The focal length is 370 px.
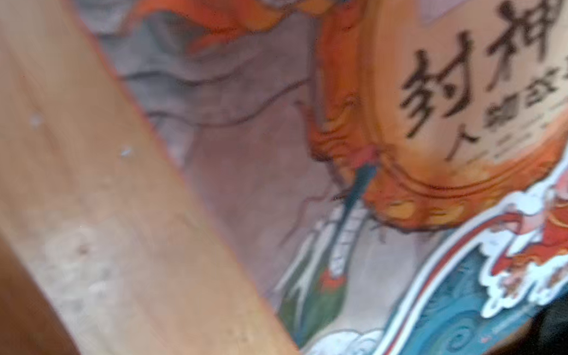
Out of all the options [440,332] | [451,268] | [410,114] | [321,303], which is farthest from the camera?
[440,332]

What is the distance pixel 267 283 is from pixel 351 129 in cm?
4.2

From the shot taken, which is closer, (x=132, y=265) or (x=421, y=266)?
(x=132, y=265)

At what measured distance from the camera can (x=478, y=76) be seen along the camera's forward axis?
0.315 feet

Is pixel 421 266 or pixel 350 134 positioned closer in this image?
pixel 350 134

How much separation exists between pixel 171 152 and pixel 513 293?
164 mm

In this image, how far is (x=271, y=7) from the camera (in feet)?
0.214

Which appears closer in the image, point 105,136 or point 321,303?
point 105,136

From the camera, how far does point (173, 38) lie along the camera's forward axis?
0.197ft

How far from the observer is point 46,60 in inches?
2.34

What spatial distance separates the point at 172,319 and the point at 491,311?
0.458 feet

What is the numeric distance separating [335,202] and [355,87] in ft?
0.092

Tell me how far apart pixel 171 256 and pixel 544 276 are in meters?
0.168

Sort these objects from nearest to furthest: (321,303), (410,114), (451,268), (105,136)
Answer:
(105,136) < (410,114) < (321,303) < (451,268)

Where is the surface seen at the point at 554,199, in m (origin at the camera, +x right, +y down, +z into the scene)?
(0.099, 0.007, 0.142)

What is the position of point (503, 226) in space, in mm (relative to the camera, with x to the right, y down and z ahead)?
(78, 16, 136)

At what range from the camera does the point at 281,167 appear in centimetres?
8.2

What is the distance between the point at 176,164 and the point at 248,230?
2.5cm

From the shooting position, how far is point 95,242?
0.078m

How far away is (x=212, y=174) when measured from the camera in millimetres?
75

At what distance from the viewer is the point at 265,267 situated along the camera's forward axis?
9.4 centimetres

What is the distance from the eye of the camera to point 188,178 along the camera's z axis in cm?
7.2

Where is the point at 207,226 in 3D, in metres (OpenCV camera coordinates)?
(-0.019, 0.011, 0.089)
